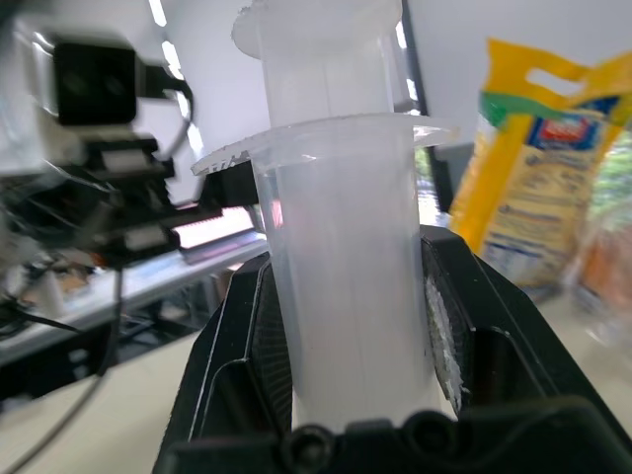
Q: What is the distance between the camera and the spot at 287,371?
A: 81mm.
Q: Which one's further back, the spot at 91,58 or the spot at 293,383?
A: The spot at 91,58.
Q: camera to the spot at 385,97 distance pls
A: 85mm.
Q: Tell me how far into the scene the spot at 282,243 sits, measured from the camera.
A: 79mm.
